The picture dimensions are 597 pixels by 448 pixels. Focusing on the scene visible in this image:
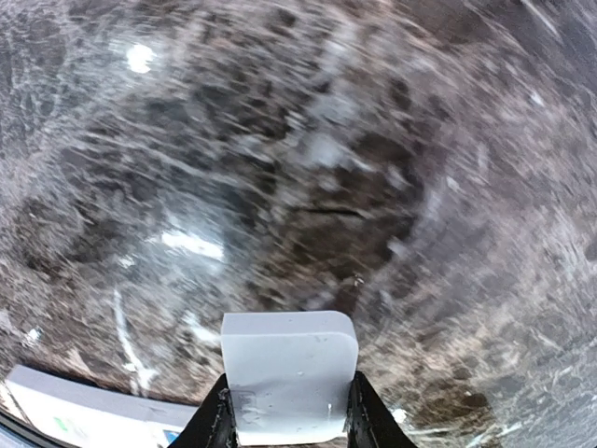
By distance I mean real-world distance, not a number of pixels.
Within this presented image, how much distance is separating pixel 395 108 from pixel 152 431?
167mm

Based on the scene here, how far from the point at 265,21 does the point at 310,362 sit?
94mm

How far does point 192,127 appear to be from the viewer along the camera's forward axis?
0.288ft

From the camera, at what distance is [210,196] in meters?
0.095

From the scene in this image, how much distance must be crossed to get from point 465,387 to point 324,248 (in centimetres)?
10.8

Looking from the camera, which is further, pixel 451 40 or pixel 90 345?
pixel 90 345

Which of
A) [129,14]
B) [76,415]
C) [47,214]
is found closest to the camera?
[129,14]

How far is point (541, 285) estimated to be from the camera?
0.106 meters

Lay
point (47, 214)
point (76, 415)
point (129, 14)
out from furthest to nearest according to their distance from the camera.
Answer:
point (76, 415), point (47, 214), point (129, 14)

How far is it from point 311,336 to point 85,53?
0.109 metres

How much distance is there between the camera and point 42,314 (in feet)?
0.384

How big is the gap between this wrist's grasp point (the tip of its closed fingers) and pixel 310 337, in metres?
0.029

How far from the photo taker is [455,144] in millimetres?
88

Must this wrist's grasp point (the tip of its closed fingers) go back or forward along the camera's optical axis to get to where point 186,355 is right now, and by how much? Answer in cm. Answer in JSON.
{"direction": "forward", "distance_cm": 2.6}

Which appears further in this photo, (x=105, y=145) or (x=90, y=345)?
(x=90, y=345)

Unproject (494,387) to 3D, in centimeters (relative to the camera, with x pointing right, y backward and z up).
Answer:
(10.8, -12.9, -8.6)

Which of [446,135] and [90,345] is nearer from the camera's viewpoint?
[446,135]

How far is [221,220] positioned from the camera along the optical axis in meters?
0.098

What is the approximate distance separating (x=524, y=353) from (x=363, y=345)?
9.0 cm

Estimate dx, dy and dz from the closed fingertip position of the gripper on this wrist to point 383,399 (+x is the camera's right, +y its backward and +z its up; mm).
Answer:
(43, -35, -29)

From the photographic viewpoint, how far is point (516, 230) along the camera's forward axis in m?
0.097

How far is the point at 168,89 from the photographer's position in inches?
3.29

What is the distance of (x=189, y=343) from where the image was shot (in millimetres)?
117

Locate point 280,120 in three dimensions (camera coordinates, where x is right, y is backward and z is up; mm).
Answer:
(-3, -87, 29)

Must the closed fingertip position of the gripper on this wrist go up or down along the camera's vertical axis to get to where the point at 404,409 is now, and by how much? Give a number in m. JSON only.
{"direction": "down", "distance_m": 0.038}

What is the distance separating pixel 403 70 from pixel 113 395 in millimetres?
185

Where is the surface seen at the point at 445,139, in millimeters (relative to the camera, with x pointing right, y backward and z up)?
(47, -87, 26)
